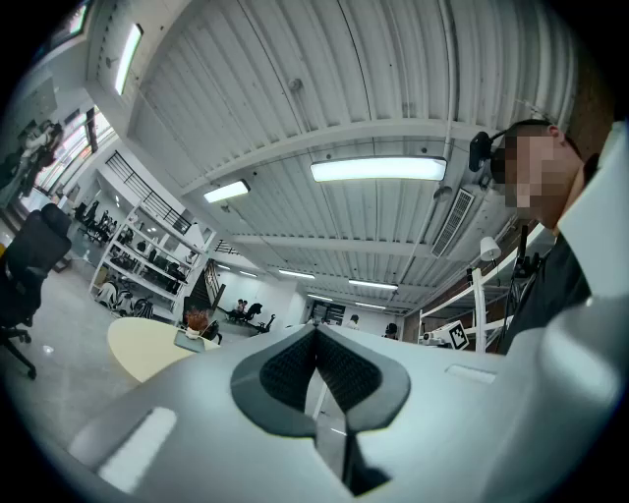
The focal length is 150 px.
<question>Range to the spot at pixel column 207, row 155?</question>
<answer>That's 1851 mm.</answer>
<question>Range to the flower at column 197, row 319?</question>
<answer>That's 964 mm.</answer>
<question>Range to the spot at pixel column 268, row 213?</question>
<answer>That's 2898 mm.</answer>
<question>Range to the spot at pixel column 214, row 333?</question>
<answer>That's 1586 mm.</answer>
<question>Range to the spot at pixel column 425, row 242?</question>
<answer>That's 2228 mm.</answer>
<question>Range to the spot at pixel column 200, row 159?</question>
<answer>That's 1941 mm.</answer>
